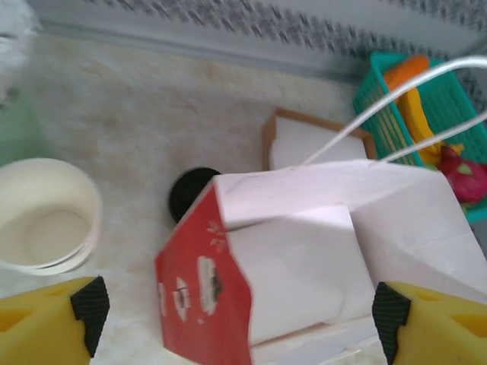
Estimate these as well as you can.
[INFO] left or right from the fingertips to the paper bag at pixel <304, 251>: right
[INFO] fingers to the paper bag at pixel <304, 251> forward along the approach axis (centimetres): 18.9
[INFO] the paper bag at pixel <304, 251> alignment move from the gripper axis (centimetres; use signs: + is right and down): (6.9, 13.3)
